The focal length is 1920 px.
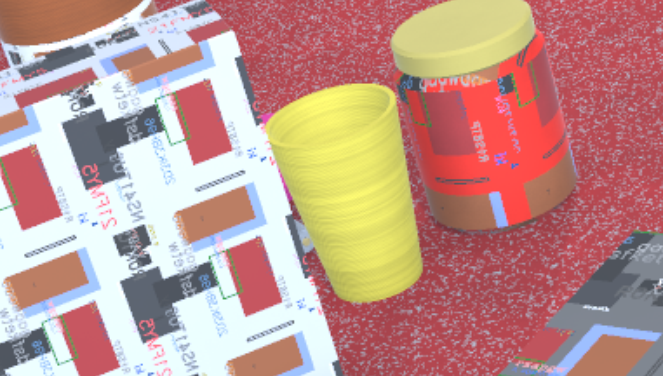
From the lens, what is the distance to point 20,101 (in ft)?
2.714

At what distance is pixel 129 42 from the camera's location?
0.857m

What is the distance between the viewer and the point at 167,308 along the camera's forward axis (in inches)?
34.31

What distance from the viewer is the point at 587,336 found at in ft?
2.827

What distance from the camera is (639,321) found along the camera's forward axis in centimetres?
86.1

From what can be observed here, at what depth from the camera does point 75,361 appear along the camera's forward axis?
34.13 inches

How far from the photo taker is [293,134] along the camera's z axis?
1018 millimetres

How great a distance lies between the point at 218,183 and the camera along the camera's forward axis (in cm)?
85.7

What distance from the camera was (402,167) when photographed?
3.259ft
